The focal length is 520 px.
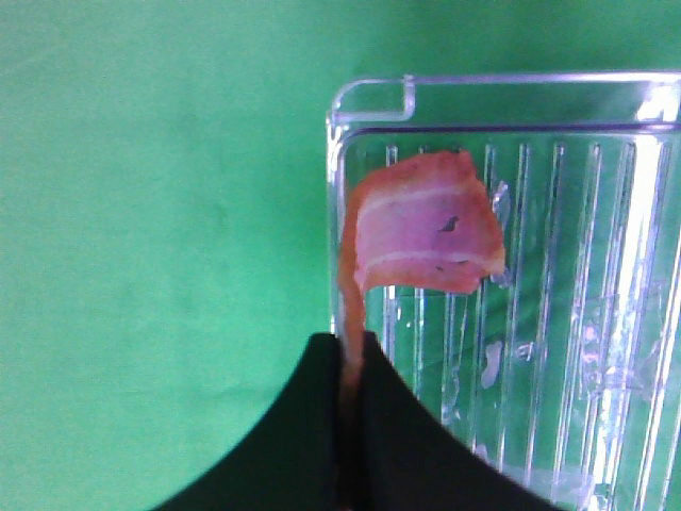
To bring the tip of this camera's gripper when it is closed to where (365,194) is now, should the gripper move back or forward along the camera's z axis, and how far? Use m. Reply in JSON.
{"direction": "forward", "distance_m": 0.055}

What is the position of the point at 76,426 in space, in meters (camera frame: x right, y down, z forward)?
(-0.108, 0.080, 0.219)

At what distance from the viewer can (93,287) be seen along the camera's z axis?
201 millimetres

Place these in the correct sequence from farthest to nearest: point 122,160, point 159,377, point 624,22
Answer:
1. point 159,377
2. point 122,160
3. point 624,22

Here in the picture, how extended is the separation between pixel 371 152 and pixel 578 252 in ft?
0.26

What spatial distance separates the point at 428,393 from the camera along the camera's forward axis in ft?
0.66

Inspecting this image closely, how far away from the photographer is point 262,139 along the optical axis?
0.18m

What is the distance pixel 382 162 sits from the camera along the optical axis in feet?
0.59

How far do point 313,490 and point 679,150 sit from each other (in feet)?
0.55

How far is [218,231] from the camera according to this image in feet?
0.63

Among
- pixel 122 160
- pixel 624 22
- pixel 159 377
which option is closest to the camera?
pixel 624 22

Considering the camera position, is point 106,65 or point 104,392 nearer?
point 106,65

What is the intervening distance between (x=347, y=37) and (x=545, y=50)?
0.06 metres

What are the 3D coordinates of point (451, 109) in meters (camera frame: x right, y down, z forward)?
(0.037, -0.041, 0.174)

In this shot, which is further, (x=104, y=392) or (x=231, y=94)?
(x=104, y=392)

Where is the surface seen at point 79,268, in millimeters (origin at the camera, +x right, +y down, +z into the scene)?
(-98, 14, 199)

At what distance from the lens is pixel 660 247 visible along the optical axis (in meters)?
0.18

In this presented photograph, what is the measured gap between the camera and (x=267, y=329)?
0.20 m

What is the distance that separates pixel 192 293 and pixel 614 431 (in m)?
0.17

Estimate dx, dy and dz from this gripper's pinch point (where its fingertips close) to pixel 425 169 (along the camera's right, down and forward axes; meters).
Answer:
(0.029, -0.052, 0.053)

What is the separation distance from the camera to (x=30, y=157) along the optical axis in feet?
0.62

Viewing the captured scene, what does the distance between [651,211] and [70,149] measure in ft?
0.66

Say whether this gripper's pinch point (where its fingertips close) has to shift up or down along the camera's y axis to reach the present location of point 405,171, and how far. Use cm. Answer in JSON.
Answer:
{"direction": "up", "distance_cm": 5.2}

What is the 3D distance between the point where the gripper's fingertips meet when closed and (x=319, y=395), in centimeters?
3.3

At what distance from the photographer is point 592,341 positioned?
192 mm
